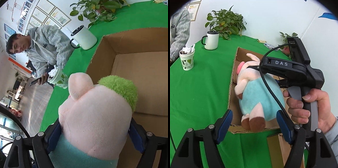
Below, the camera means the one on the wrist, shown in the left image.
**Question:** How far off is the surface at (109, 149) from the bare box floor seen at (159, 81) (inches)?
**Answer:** 8.0

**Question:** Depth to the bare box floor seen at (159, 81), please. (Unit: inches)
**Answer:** 6.4

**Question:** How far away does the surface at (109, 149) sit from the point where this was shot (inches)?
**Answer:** 2.7

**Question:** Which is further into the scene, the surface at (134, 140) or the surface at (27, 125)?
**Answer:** surface at (27, 125)

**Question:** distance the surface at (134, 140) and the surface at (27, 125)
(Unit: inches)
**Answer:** 183.8

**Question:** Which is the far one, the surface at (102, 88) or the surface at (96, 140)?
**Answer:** surface at (102, 88)

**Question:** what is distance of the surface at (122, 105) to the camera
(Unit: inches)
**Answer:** 3.3

